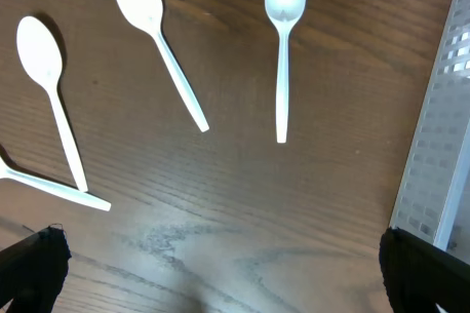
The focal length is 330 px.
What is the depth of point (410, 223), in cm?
29.1
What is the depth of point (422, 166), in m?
0.295
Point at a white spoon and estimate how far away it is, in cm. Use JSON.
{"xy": [38, 50], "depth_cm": 30.6}
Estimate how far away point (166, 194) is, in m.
0.320
